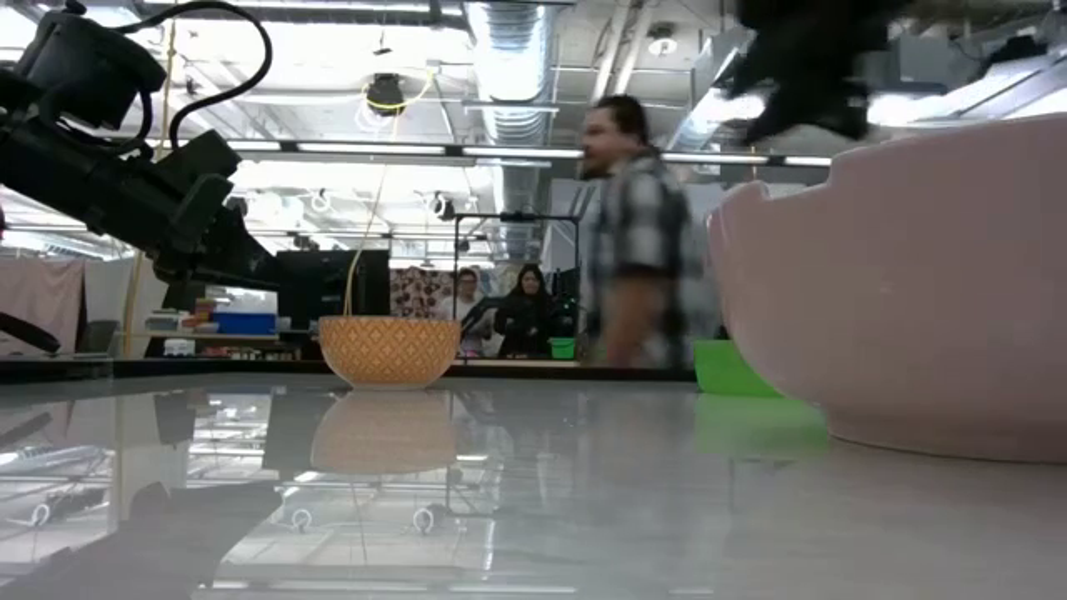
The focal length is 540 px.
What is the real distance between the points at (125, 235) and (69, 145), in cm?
6.9
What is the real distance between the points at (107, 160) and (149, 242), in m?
0.06
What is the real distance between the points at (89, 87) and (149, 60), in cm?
4.6
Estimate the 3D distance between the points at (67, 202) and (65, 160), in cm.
3.0
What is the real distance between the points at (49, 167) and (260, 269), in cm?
14.8
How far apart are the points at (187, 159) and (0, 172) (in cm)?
11.1
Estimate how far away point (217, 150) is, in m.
0.44
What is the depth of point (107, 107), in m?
0.40
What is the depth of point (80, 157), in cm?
38.8
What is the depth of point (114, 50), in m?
0.39
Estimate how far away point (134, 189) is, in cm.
40.4
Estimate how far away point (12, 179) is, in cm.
37.6
